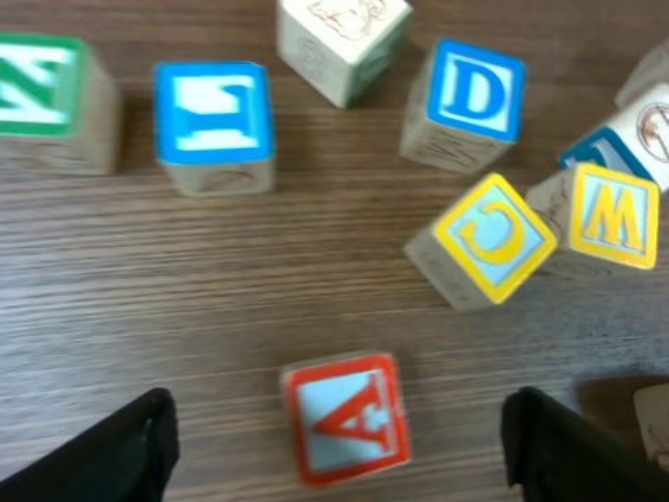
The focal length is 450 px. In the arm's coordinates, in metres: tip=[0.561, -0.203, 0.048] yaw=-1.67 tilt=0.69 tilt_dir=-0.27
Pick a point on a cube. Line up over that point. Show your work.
Cube: at (347, 416)
Going straight down, the gripper lands at: (331, 399)
Offset right in the picture ≈ 0.004 m
Offset up in the picture ≈ -0.004 m
Picture right, in the arm's axes = (cos(yaw), sin(yaw)) = (cos(-1.67), sin(-1.67)) = (-0.099, -0.995)
Picture up, in the arm's axes = (-sin(yaw), cos(yaw)) = (0.995, -0.099)
Move = offset right × picture right + offset up × picture up = 0.004 × (-0.099, -0.995) + (-0.004) × (0.995, -0.099) = (-0.004, -0.004) m
Goal = tip + move = (0.561, -0.203) + (-0.004, -0.004) = (0.557, -0.207) m
Length of the move = √((-0.004)² + (-0.004)²) = 0.006 m
Already lined up (within 0.02 m)? 0.006 < 0.02, so yes
